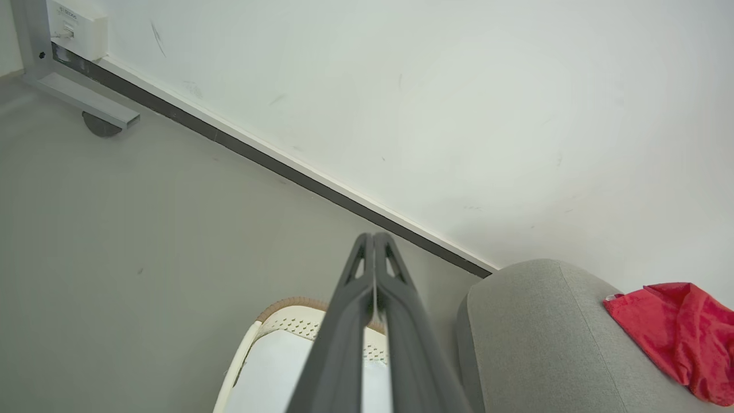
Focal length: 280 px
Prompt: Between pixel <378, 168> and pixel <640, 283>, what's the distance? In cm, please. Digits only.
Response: 101.1

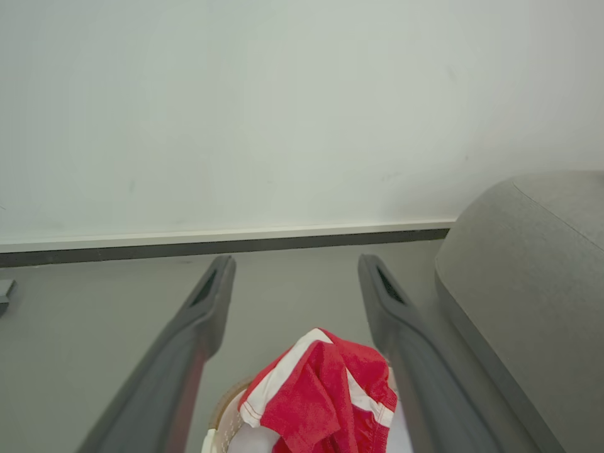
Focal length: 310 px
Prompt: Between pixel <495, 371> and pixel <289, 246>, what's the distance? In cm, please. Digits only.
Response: 50.3

